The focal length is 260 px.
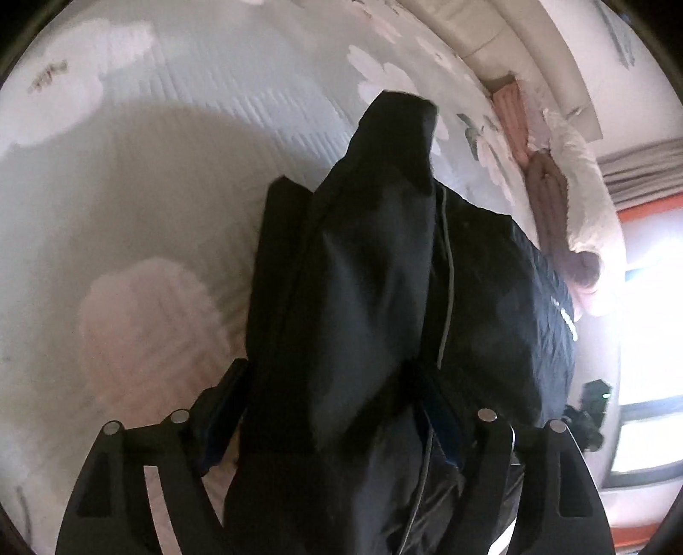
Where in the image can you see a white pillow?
(592, 203)

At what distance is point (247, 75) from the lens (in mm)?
150

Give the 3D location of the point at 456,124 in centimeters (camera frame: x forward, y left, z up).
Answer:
(37.9, -21.9, 30.3)

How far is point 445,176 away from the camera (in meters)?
0.288

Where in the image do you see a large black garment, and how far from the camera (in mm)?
(384,274), 102 mm

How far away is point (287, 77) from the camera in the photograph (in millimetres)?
173

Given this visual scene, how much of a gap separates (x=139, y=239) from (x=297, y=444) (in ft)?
0.381

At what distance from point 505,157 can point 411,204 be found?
0.754m

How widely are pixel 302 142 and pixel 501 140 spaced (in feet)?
2.770

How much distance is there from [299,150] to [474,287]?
146 mm

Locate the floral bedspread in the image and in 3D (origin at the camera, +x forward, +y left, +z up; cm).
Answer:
[140,179], at (10.3, 10.5, 5.9)

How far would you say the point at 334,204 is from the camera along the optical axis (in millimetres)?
107

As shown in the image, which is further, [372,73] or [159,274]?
[372,73]

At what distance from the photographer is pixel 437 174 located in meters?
0.277

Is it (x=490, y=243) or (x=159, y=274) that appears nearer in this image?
(x=159, y=274)

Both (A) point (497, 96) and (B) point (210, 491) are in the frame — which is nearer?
(B) point (210, 491)

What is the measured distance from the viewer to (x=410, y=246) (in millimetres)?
109

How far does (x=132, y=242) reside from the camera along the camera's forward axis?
0.099 metres

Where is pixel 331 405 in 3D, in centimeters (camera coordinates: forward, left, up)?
(8.0, 0.2, -3.8)

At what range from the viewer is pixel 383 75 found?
10.57 inches
